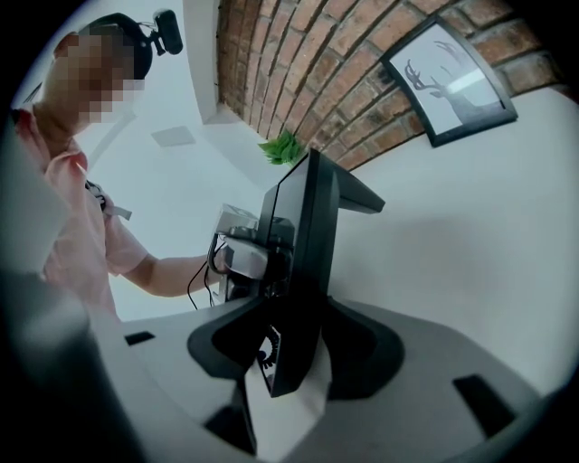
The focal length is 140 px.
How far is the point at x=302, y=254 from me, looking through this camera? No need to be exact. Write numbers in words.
nine centimetres

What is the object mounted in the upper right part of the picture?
It is a framed picture showing an antlered deer.

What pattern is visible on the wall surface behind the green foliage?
The surface has a pattern of rectangular bricks separated by mortar lines.

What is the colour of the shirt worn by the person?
The shirt is pale pink.

